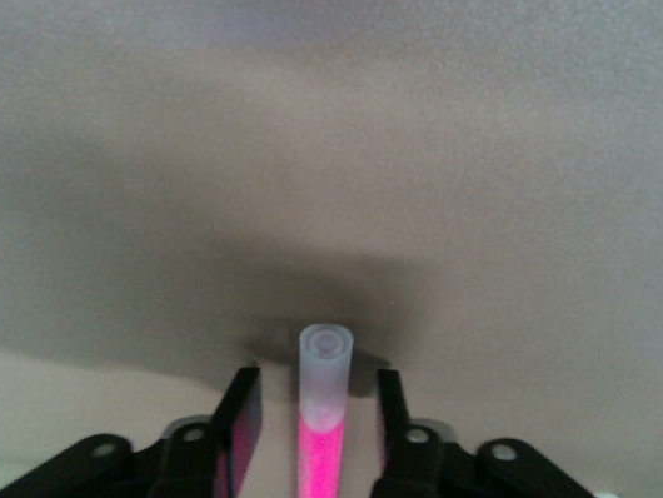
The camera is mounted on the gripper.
How far into the scene is the pink marker at (x=320, y=429), counting from the camera in millimeters?

About 162 mm

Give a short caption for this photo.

Pink-and-white cylinder between gripper jaws

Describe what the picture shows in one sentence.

A slim cylinder with a frosted white end and a bright pink body sits between two black gripper jaws over a plain greyish-beige surface.

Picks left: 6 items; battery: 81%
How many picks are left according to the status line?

6 items

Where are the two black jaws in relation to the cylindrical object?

One jaw is on each side of the cylindrical object.

Estimate, in the real 3D scene, the distance from the surface at (x=267, y=100) to the pink marker at (x=320, y=429). Give it in millimeters.

About 108 mm

